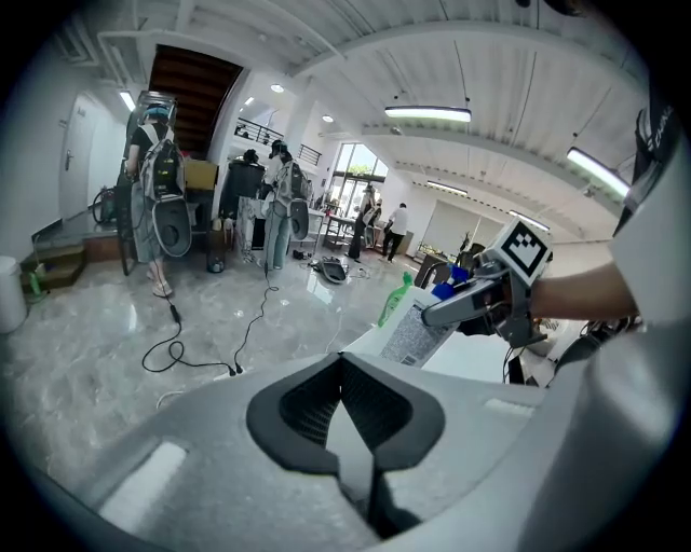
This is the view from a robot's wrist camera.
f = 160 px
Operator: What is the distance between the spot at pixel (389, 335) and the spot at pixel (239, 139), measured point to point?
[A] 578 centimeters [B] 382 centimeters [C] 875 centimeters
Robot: C
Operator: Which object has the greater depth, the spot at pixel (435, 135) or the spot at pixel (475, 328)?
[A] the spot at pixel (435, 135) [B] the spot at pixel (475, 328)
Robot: A
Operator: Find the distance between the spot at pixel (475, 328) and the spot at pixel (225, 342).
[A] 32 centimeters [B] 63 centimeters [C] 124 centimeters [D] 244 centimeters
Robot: C
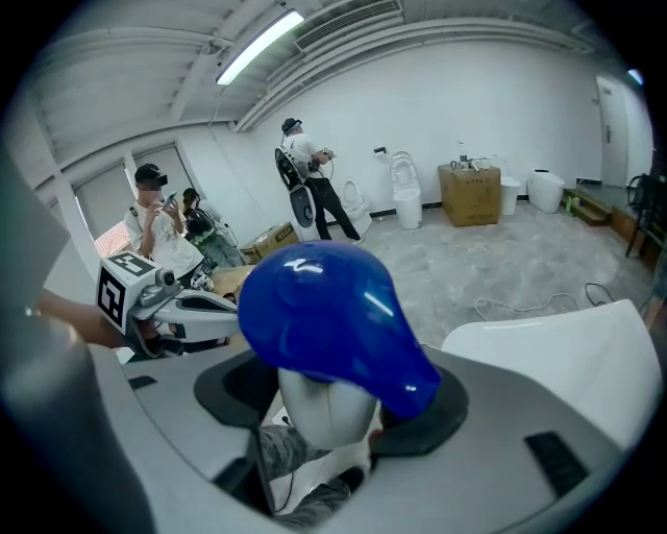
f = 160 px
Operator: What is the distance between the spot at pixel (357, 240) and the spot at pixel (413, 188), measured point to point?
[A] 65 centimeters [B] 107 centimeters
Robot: B
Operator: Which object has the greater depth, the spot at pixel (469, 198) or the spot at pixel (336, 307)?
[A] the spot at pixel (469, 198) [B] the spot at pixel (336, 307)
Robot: A
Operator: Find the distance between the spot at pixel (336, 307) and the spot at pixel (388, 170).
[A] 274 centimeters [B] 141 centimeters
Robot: A
